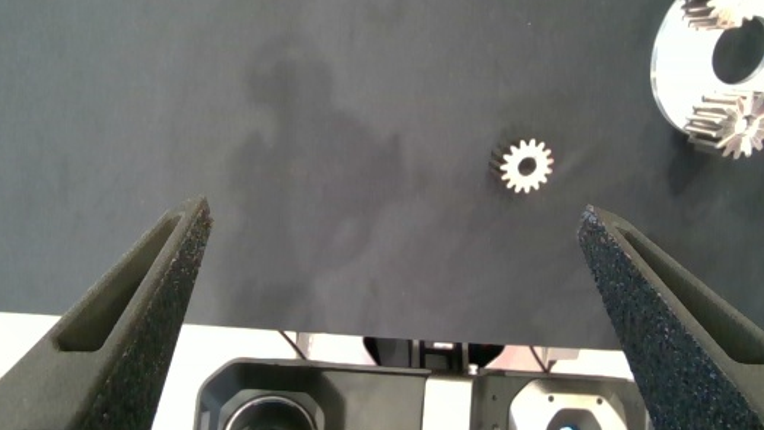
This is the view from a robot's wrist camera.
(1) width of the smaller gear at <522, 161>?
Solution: 4.4 cm
